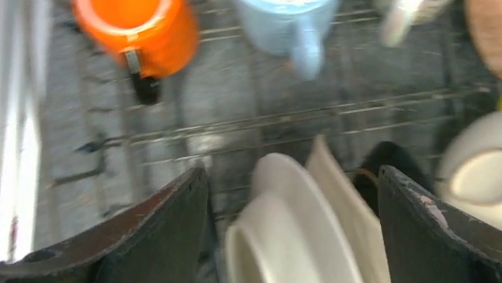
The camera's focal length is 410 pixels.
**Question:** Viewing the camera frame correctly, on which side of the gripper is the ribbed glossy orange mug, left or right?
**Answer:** Left

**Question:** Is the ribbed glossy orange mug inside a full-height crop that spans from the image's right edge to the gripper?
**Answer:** No

